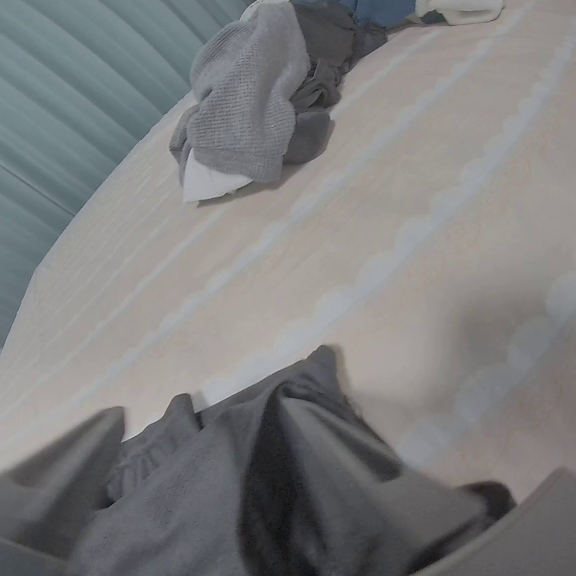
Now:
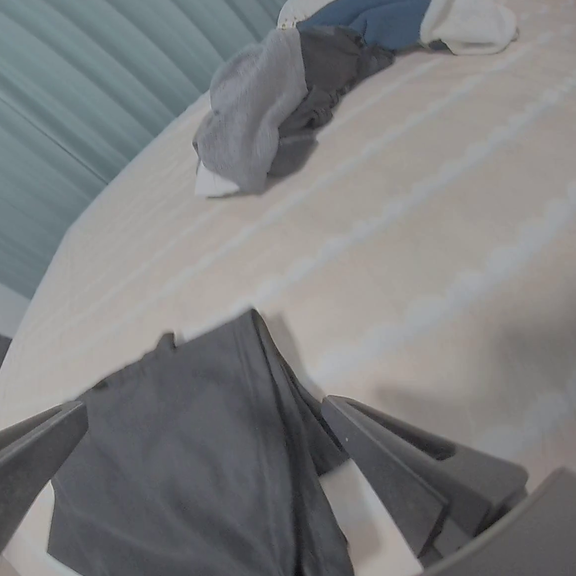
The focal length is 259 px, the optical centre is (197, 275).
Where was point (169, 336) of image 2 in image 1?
[184, 399]
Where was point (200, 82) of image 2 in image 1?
[161, 104]
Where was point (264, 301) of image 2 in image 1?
[332, 325]
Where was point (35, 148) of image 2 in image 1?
out of view
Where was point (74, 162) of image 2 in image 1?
[38, 198]
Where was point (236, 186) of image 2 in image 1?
[244, 179]
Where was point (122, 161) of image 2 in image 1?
[87, 191]
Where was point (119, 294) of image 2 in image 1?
[99, 339]
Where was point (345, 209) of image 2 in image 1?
[411, 183]
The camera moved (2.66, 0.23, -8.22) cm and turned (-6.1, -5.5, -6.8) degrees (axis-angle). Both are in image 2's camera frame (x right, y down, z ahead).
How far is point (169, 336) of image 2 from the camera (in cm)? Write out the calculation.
In image 1: (184, 399)
Lens distortion: too large to triangulate
Depth by eye ≈ 23.9 cm
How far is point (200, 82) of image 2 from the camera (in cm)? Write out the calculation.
In image 1: (161, 104)
Lens distortion: too large to triangulate
Depth by eye ≈ 118.0 cm
